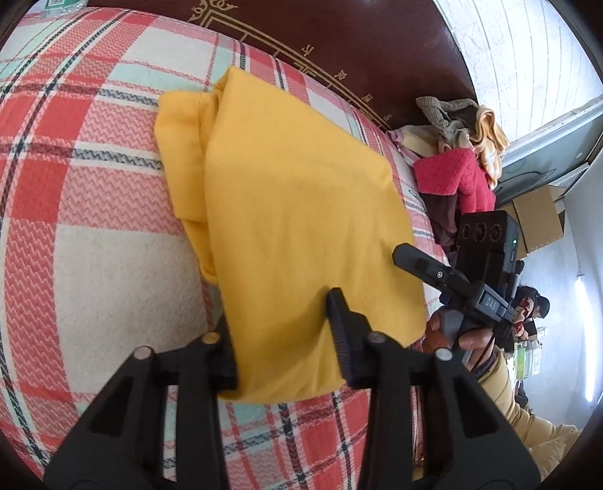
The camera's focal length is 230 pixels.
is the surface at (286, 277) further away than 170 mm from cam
no
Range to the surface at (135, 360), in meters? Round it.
approx. 0.06 m
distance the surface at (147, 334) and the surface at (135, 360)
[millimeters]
approx. 28 mm
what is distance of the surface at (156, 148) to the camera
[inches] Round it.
approx. 4 in
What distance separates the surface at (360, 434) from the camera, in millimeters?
approx. 141 mm
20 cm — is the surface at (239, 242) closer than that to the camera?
yes
